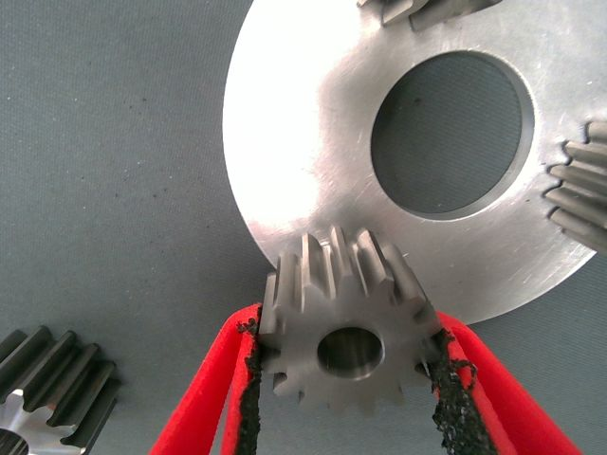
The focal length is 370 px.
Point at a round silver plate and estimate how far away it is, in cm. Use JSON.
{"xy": [317, 65], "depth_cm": 10.3}
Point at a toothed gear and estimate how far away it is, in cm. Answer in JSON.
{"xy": [348, 324], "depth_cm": 7.9}
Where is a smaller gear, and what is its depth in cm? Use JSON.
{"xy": [580, 196], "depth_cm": 11.4}
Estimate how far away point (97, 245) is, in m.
0.127
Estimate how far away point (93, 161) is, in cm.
11.7
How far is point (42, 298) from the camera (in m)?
0.134
